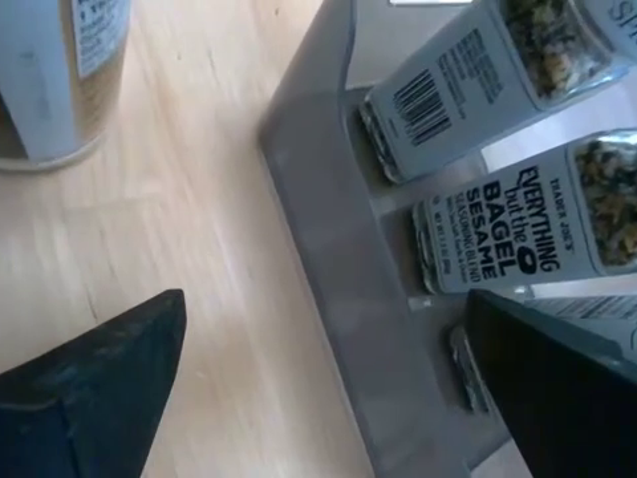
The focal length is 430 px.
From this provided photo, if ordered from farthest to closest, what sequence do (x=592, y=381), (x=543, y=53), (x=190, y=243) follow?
(x=190, y=243)
(x=543, y=53)
(x=592, y=381)

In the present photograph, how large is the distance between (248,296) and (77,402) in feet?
0.320

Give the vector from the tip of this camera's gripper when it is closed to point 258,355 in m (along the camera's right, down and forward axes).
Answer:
(-0.025, 0.023, 0.045)

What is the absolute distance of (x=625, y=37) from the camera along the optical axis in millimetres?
113

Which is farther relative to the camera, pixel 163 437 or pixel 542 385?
pixel 163 437

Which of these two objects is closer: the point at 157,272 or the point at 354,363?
the point at 157,272

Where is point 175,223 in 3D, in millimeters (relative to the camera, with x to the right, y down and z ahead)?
(-50, -5, 150)

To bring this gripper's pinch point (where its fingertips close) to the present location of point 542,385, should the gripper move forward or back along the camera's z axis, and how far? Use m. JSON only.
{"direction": "back", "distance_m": 0.024}

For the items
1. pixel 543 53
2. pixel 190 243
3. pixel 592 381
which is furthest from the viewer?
pixel 190 243

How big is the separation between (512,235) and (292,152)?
81mm

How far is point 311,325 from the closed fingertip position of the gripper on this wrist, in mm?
60

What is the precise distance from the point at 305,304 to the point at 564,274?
87mm

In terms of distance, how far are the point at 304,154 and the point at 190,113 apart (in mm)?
50

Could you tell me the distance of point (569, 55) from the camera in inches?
4.81

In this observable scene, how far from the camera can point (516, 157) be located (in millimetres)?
246

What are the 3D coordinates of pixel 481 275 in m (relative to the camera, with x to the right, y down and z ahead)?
(0.060, 0.014, 0.165)

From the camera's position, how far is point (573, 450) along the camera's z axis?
0.078m

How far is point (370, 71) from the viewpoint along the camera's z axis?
186 millimetres

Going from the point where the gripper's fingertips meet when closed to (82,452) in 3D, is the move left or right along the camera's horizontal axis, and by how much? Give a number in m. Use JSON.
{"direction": "left", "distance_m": 0.038}

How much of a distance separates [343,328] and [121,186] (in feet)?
0.311

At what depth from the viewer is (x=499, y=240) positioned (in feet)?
0.512

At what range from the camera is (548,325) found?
8.7cm

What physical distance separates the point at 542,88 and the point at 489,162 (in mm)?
107

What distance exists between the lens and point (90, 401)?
0.064 metres

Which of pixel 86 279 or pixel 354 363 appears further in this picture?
pixel 354 363

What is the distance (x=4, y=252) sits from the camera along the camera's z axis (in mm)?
123

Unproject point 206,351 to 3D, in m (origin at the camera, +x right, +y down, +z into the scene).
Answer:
(-0.039, 0.039, 0.146)
